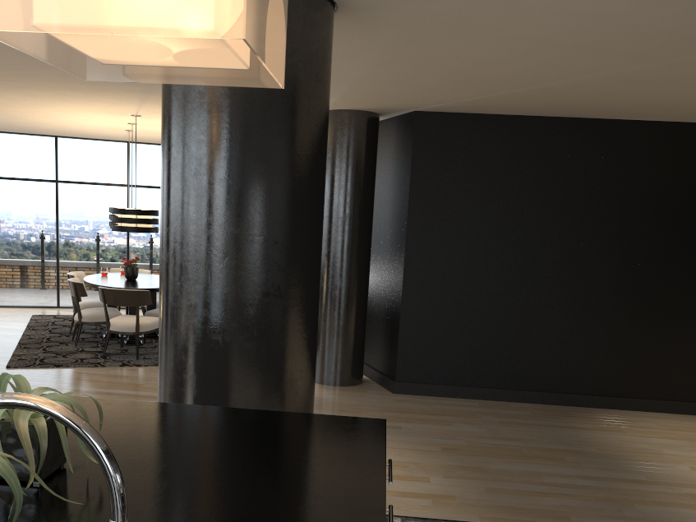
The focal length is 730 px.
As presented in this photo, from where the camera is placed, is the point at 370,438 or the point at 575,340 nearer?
the point at 370,438

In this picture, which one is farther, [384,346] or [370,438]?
[384,346]

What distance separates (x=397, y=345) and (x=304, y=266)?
3758mm

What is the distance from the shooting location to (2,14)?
4.81ft

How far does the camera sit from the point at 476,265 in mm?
7096

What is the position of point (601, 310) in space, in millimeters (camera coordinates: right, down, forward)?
(2431, 481, 7057)

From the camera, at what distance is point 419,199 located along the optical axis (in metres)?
7.09

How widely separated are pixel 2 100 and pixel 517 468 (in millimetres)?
6395

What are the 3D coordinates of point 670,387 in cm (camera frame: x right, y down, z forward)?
(313, 123, 707)

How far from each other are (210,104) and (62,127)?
25.9 ft

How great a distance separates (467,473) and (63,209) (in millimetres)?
8953

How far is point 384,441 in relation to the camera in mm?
2107

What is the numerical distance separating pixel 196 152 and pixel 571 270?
474cm

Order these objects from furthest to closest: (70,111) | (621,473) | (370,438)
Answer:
1. (70,111)
2. (621,473)
3. (370,438)

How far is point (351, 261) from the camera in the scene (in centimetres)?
730

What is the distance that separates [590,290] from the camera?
23.1 feet

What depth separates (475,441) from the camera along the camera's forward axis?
575cm

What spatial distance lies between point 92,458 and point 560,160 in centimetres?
609

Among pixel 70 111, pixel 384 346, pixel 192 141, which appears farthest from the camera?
pixel 70 111

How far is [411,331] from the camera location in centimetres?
717

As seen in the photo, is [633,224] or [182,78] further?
[633,224]

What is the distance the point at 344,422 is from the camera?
2.29 meters

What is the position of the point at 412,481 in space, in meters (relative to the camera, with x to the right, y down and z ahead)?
(0.43, 1.47, 4.74)
